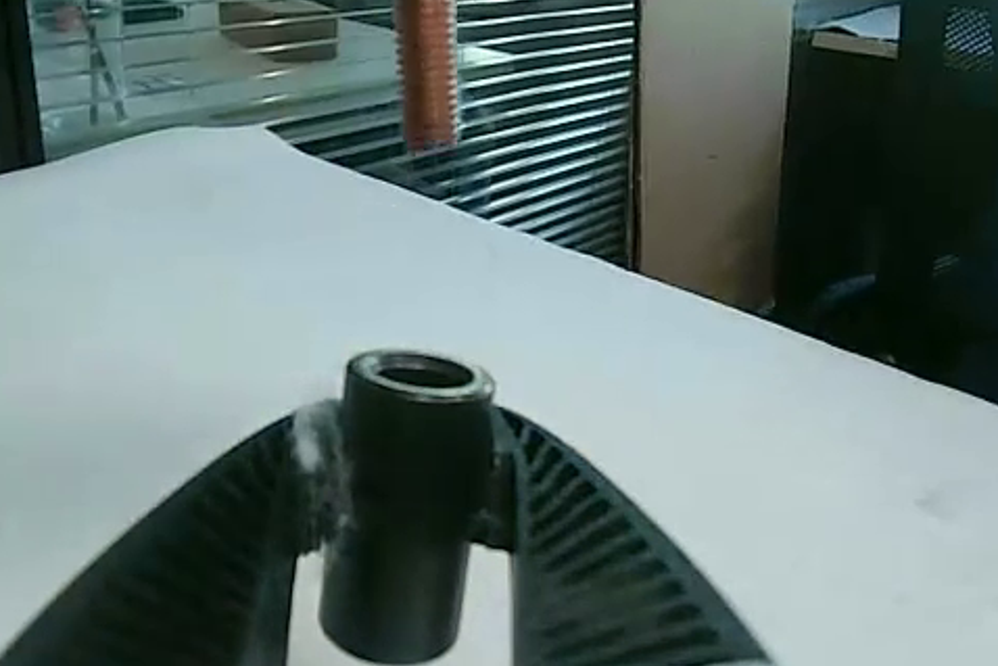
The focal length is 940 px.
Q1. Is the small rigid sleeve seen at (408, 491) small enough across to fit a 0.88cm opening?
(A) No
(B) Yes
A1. (A) No

